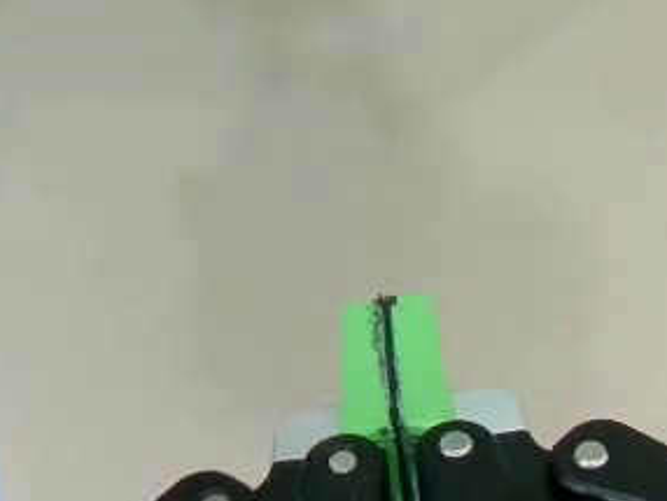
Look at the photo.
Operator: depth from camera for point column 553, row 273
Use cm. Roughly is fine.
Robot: 46 cm.
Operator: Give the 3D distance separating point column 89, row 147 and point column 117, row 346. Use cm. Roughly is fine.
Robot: 12 cm.
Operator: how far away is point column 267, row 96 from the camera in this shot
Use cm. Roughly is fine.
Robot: 44 cm.
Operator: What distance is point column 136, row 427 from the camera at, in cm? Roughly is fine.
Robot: 49 cm.
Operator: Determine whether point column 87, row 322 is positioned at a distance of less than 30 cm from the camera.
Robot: Nope.
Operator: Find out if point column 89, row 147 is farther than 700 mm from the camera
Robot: Nope.
